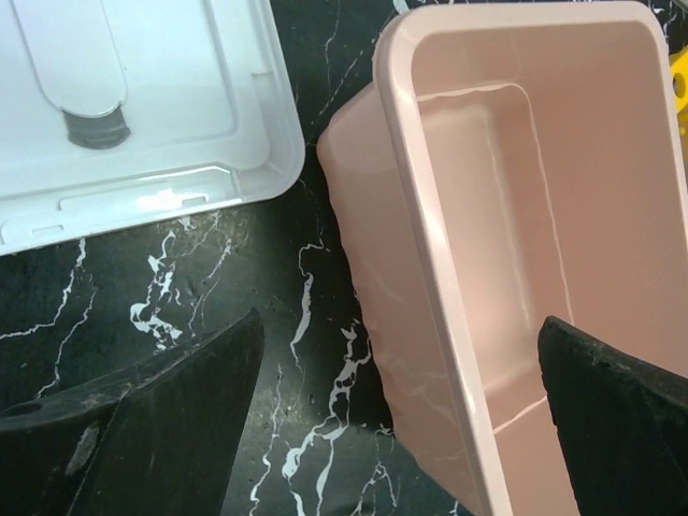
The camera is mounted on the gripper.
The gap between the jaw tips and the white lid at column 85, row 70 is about 9 inches.
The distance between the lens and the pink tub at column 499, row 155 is 16 inches.
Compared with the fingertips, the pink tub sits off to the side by 3 inches right.
